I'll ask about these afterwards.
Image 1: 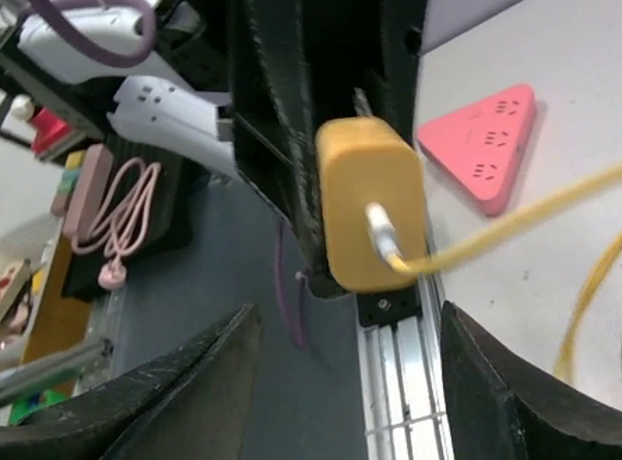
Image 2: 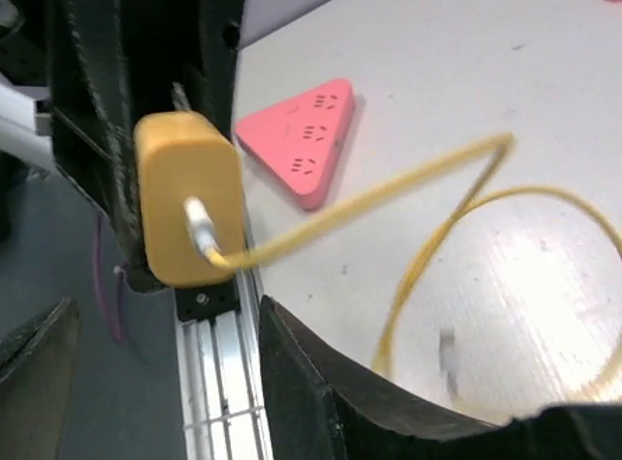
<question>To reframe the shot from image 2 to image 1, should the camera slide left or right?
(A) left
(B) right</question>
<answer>A</answer>
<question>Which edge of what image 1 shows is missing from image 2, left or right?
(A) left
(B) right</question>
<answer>A</answer>
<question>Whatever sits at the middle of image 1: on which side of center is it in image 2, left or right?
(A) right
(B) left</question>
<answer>B</answer>
